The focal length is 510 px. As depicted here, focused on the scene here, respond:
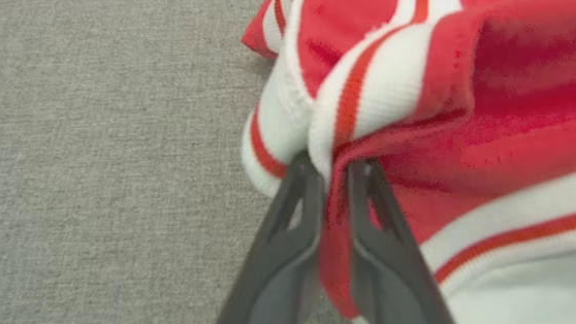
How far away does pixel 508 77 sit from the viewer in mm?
109

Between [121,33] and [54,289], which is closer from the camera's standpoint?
[54,289]

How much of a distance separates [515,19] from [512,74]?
1.5 centimetres

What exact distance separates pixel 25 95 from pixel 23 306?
0.09 metres

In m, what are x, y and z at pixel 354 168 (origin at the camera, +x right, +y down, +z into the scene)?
(0.013, 0.001, 0.098)

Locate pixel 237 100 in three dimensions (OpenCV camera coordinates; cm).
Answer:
(-1.8, -2.3, 18.6)

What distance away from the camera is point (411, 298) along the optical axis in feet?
0.23

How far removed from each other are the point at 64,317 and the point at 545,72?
5.77 inches

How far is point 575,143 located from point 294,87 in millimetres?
67

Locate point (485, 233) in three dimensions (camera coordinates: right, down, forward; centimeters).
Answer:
(4.7, 1.7, 11.9)

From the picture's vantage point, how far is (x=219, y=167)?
0.565 ft

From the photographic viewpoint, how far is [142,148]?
18.0 centimetres

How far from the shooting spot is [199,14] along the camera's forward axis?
21.4 cm

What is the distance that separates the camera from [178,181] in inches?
6.74

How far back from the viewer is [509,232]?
11.8cm

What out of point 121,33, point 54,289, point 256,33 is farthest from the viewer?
point 121,33

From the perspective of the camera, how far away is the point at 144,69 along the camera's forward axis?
7.84 inches

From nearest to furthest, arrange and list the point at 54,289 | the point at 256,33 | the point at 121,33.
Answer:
the point at 54,289 < the point at 256,33 < the point at 121,33

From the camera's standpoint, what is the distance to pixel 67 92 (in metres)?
0.20

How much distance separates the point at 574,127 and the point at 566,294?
0.04 meters

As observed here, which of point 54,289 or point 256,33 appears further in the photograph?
point 256,33

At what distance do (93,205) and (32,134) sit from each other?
0.04 metres
